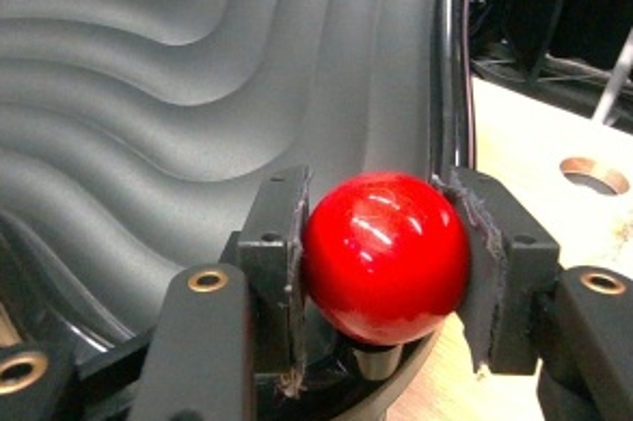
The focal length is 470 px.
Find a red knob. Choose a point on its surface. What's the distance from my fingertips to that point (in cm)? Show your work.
Where the fingertips would meet: pixel (366, 212), depth: about 11.2 cm
Red knob: pixel (387, 255), depth: about 8.3 cm
Forward = object depth - fingertip depth = 8.3 - 11.2 = -2.9 cm
Right of the fingertips: about 0.1 cm
Down from the fingertips: about 0.6 cm
Distance = sqrt(forward^2 + right^2 + down^2) = sqrt((-2.9)^2 + 0.1^2 + 0.6^2) = 3.0 cm
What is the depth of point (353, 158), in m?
0.160
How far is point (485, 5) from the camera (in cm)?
182.6
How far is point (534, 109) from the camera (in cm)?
43.2
